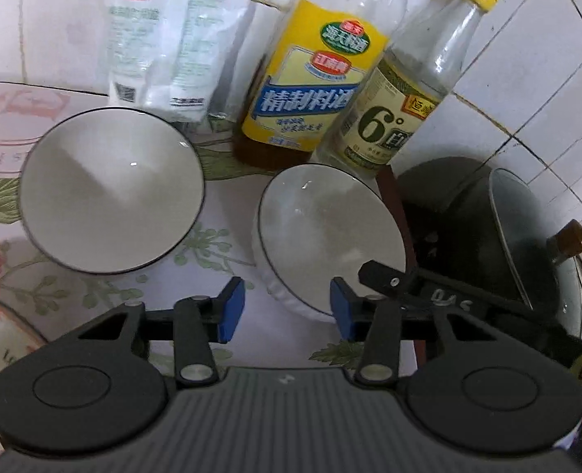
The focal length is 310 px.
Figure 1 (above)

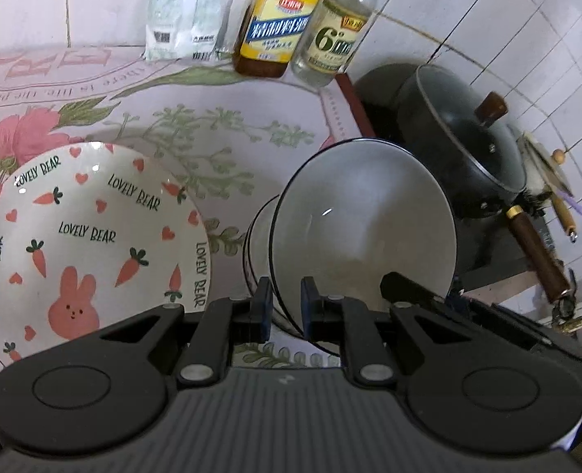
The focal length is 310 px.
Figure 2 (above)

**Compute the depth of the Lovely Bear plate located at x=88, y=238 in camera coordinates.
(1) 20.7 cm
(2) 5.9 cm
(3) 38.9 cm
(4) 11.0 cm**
1

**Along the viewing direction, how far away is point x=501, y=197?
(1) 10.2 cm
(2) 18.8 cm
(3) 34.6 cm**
3

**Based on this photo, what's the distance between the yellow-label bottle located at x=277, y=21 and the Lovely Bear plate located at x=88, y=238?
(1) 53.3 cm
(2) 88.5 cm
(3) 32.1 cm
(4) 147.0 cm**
3

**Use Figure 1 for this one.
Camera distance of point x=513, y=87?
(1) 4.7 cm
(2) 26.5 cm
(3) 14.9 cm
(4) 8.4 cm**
2

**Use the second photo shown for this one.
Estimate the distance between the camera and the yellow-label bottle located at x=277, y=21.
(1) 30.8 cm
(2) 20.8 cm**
1

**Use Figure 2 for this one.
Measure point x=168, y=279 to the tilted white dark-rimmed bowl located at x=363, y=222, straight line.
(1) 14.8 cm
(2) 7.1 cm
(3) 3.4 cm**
1

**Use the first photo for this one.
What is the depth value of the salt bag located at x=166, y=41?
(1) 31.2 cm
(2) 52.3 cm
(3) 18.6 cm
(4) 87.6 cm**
3

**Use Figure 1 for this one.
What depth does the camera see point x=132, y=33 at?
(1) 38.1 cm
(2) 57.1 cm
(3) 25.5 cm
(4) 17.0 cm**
4

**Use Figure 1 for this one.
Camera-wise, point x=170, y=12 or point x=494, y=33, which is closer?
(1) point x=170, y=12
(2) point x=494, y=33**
1

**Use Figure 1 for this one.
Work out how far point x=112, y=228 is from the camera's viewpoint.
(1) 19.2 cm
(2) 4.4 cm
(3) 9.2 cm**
1

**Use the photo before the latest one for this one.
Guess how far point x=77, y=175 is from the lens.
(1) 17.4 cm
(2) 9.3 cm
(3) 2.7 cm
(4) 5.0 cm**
1

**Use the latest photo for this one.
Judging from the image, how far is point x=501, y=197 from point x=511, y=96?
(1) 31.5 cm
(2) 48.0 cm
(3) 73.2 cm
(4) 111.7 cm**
2

